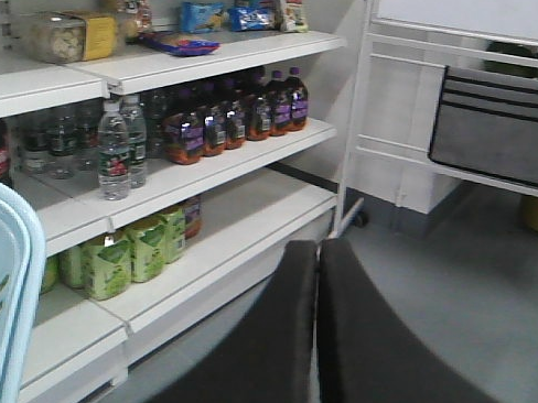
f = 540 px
How far left or right of the fingertips is the light-blue basket at x=4, y=231?

171 mm left

In the direction the gripper is pointing, how far off is the light-blue basket at x=4, y=231?

167 mm

